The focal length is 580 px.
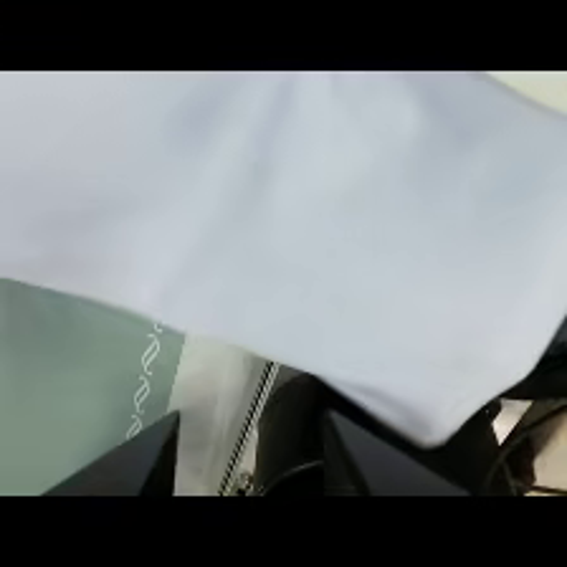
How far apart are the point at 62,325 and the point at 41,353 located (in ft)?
0.098

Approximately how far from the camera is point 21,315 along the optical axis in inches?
15.46

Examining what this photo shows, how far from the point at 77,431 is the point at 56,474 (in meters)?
0.054

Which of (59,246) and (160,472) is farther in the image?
(59,246)

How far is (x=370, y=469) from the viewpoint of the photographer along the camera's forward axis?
14.8cm

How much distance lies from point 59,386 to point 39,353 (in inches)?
1.24

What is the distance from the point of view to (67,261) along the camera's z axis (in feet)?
1.195

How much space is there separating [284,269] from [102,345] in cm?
14.2

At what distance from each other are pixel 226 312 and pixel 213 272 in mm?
30

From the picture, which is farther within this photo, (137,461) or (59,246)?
(59,246)

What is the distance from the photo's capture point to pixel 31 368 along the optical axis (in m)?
0.417

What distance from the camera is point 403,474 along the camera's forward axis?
142 mm

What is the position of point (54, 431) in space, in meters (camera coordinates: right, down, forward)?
(-0.149, 0.091, 0.451)

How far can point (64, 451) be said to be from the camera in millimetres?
463

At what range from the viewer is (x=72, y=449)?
0.462 metres

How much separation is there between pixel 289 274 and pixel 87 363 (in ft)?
0.532

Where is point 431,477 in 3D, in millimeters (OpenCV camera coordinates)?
(45, 39, 141)

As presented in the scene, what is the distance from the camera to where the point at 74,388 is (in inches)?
16.82

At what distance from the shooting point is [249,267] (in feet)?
1.172

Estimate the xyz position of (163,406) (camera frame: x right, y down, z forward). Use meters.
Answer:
(-0.062, 0.069, 0.436)
